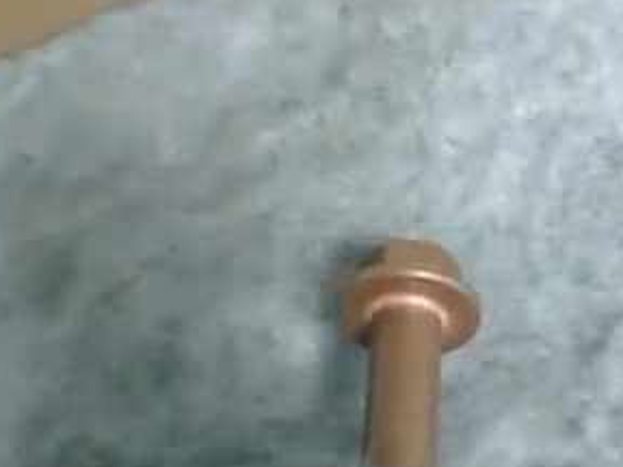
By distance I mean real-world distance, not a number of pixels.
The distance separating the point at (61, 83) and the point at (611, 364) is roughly 0.116 metres.
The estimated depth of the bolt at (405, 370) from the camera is 0.135 metres.
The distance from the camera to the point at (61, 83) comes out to 0.197 metres.
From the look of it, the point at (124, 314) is 0.176 metres from the camera.
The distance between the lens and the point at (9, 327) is 0.182 metres.
